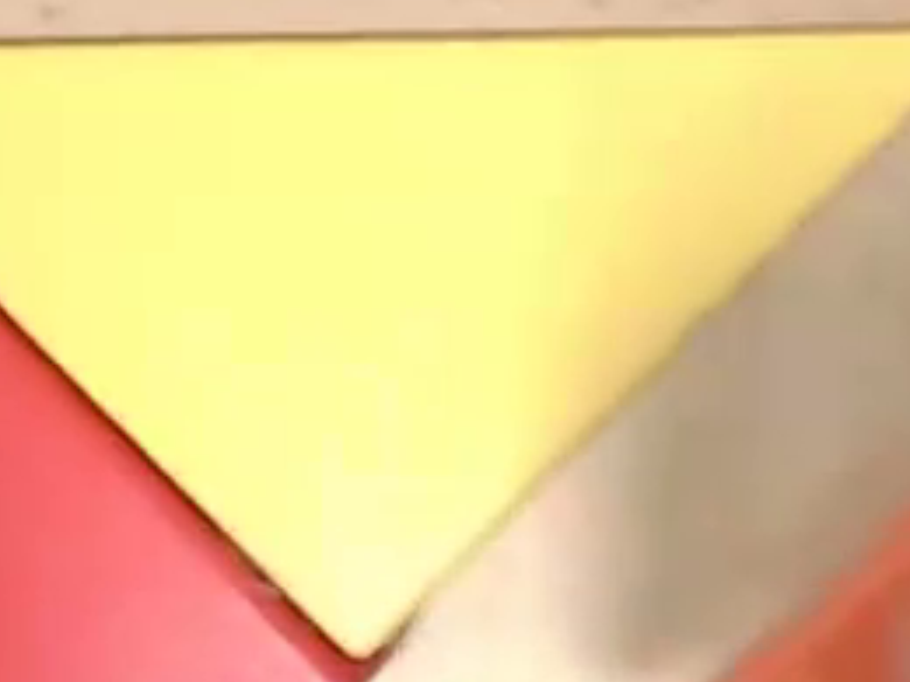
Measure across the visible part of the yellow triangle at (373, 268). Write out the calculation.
True size ≈ 5.3 cm
Endpoints: (370, 41), (378, 646)
Size in the image = √((378 - 370)² + (646 - 41)²) = 605 px
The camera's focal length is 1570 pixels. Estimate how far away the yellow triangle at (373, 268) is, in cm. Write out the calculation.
Depth = focal length · true size / size in the image = 1570 · 5.3 / 605 = 13.8 cm
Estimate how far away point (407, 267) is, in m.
0.135
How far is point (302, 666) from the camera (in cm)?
14.6
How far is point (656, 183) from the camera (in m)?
0.128
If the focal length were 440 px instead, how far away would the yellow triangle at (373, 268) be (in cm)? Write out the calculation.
Depth = focal length · true size / size in the image = 440 · 5.3 / 605 = 3.9 cm
